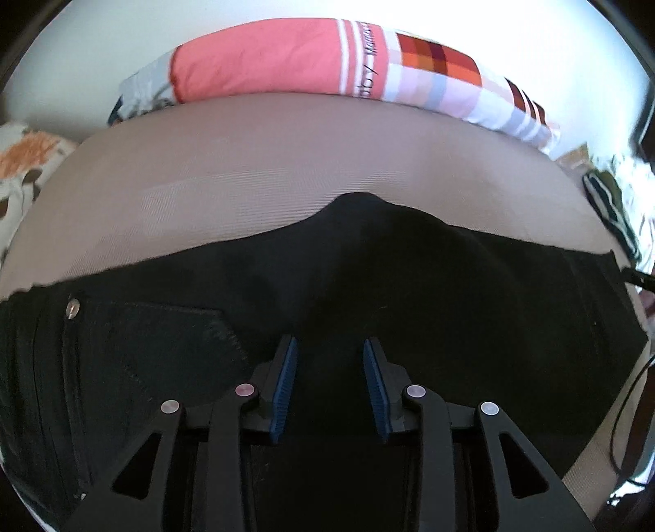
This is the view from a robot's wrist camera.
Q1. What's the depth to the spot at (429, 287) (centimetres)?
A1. 14.7 centimetres.

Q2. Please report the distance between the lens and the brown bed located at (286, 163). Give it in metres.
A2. 0.220 metres.

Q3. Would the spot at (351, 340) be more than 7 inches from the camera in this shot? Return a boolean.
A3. False

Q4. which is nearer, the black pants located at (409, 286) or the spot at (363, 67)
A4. The black pants located at (409, 286).

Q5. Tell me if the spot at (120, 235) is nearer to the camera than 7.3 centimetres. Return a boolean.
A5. False

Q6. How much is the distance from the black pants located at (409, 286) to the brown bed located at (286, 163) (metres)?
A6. 0.163 metres.

